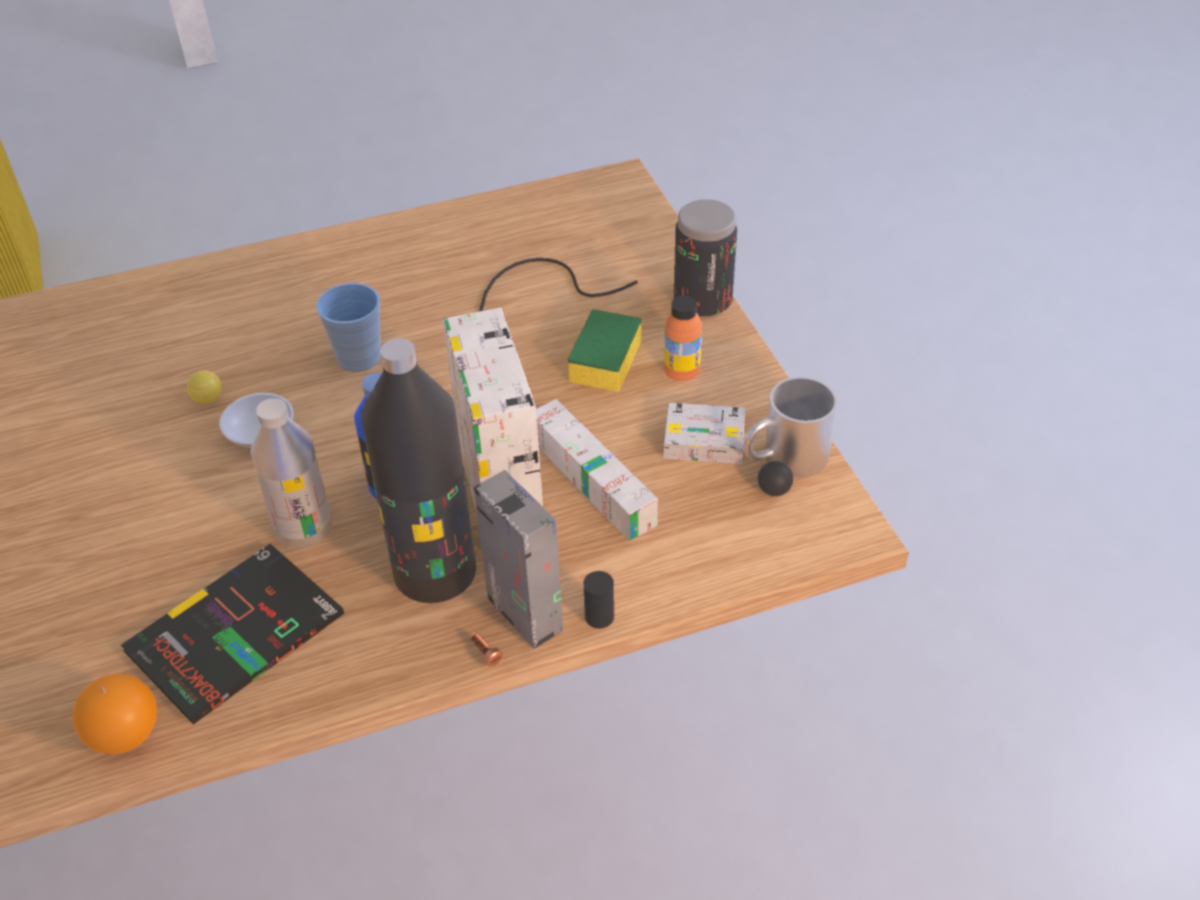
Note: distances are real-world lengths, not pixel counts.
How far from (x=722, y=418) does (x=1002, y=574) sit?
3.289ft

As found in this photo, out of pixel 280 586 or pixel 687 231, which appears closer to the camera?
pixel 280 586

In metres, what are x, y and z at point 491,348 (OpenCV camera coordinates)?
(-0.109, -0.102, 1.338)

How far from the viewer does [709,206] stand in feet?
5.335

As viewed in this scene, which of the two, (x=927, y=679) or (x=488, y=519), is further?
(x=927, y=679)

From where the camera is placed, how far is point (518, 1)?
3.796 meters

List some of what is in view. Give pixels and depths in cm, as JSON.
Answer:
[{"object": "book", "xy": [231, 632], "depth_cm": 134.2}]

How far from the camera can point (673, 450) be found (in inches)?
59.13

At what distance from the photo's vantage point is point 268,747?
4.134 ft

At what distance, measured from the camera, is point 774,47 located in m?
3.589

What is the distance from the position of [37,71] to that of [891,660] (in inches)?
109.60

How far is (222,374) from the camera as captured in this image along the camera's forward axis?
1628 mm

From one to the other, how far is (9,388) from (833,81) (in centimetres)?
243.9

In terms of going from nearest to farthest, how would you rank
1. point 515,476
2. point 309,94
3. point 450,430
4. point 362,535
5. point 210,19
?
1. point 450,430
2. point 515,476
3. point 362,535
4. point 309,94
5. point 210,19

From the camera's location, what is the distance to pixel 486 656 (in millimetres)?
1308

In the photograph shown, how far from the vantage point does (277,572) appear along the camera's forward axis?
139.5cm

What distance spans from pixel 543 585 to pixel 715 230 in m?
0.540

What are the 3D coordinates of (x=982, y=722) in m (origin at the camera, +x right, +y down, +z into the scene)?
(0.606, 0.432, 2.105)
